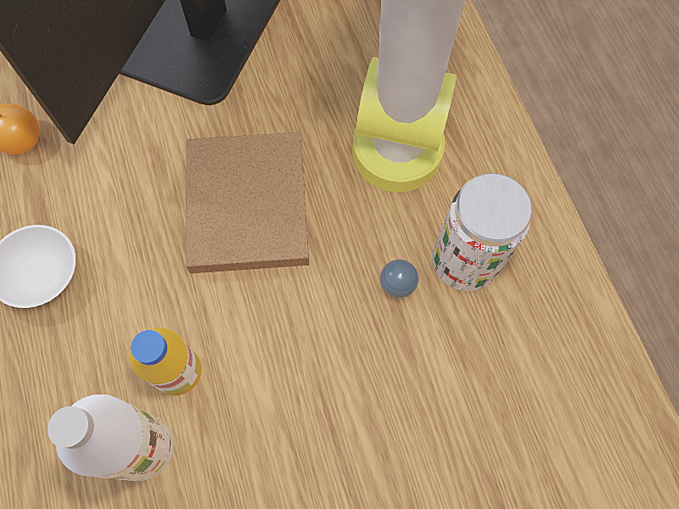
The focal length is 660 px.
The bowl at column 35, row 265 sits 75 centimeters from the camera.
Checking the spot at pixel column 390, row 162 against the bottle at column 165, row 361, the one with less depth is the bottle at column 165, row 361.
The depth of the box at column 245, row 203 is 75 centimeters.
The distance of the box at column 245, row 203 from the bowl at column 35, row 265 is about 25 centimeters.
In camera coordinates, the spot at pixel column 204, row 267 has a depth of 73 centimeters.
In camera coordinates, the spot at pixel column 4, row 256 has a depth of 74 centimeters.
The range from the camera to the spot at pixel column 304, row 230 is 74 centimeters.
In this image, the depth of the spot at pixel column 242, row 284 is roughly 75 centimeters.
